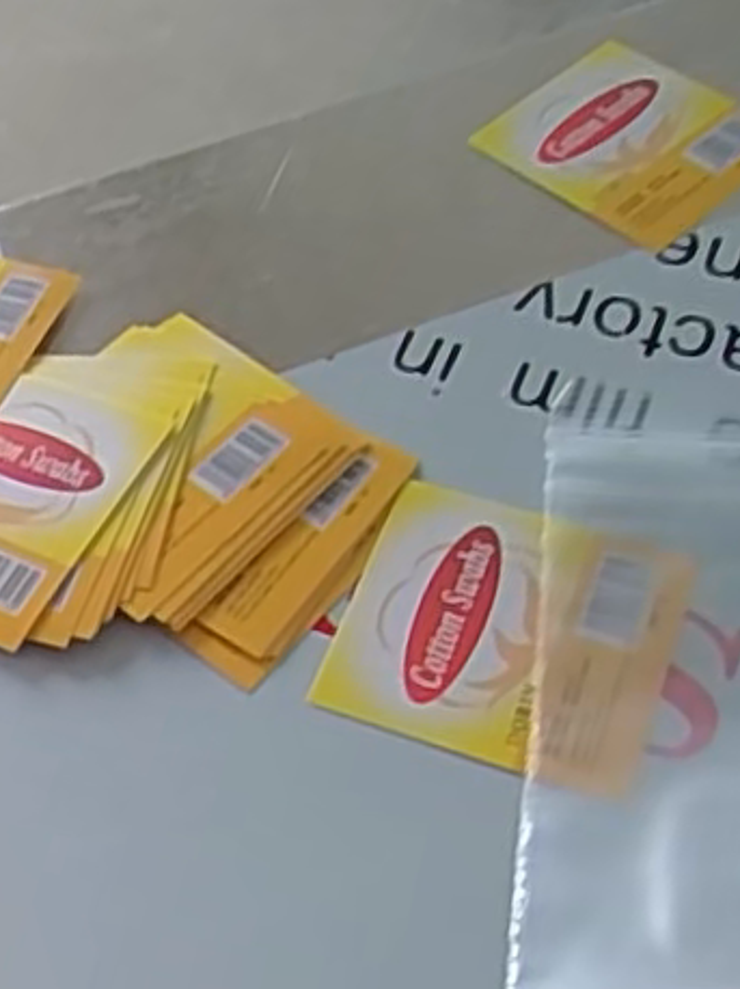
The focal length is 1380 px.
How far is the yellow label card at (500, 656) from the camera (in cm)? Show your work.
Opposite edges: (353, 591), (663, 689)
Actual size ≈ 4.4 cm
Size in pixels = √((663 − 353)² + (689 − 591)²) = 325 px
Depth = focal length × actual size / size in pixels = 1380 × 4.4 / 325 = 18.7 cm
